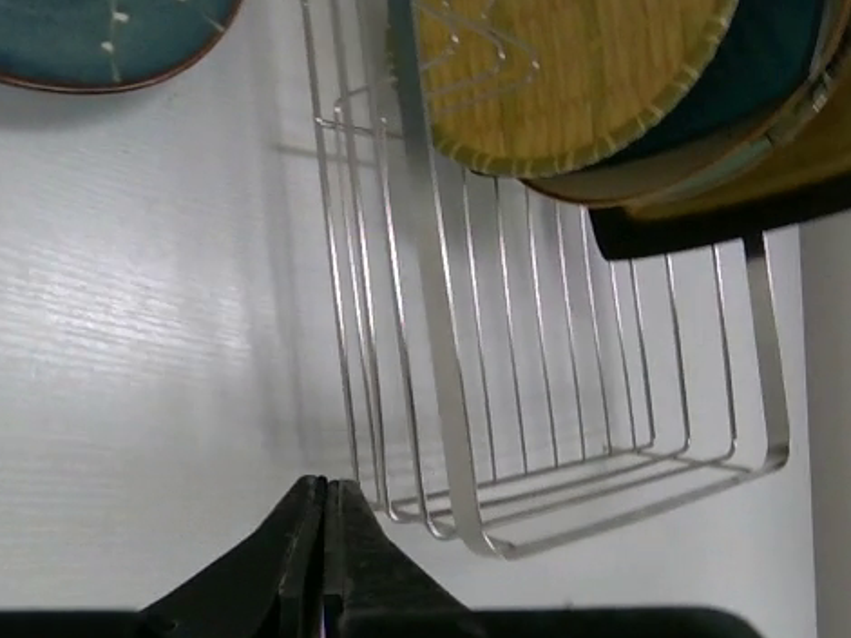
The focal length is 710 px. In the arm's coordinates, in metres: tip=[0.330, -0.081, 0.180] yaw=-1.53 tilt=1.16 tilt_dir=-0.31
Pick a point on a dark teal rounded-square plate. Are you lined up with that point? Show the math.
Dark teal rounded-square plate: pixel (55, 29)
Where the gripper would land if lowered straight down: (74, 502)
Error right in the image ≈ -0.023 m
Error up in the image ≈ 0.186 m
Image right, in the arm's axes = (cos(yaw), sin(yaw)) = (cos(-1.53), sin(-1.53)) = (0.041, -0.999)
Image up, in the arm's axes = (-sin(yaw), cos(yaw)) = (0.999, 0.041)
Move = error right × image right + error up × image up = -0.023 × (0.041, -0.999) + 0.186 × (0.999, 0.041) = (0.185, 0.031) m
Goal = tip + move = (0.330, -0.081) + (0.185, 0.031) = (0.515, -0.050) m
Distance to move = √(0.185² + 0.031²) = 0.188 m
Lined up (within 0.02 m)? 0.188 ≥ 0.02, so no
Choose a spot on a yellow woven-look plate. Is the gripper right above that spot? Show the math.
Yellow woven-look plate: pixel (554, 66)
Where the gripper would land if lowered straight down: (74, 502)
Error right in the image ≈ 0.192 m
Error up in the image ≈ 0.214 m
Image right, in the arm's axes = (cos(yaw), sin(yaw)) = (cos(-1.53), sin(-1.53)) = (0.041, -0.999)
Image up, in the arm's axes = (-sin(yaw), cos(yaw)) = (0.999, 0.041)
Move = error right × image right + error up × image up = 0.192 × (0.041, -0.999) + 0.214 × (0.999, 0.041) = (0.222, -0.183) m
Goal = tip + move = (0.330, -0.081) + (0.222, -0.183) = (0.552, -0.264) m
Distance to move = √(0.222² + (-0.183)²) = 0.288 m
Lined up (within 0.02 m)? 0.288 ≥ 0.02, so no
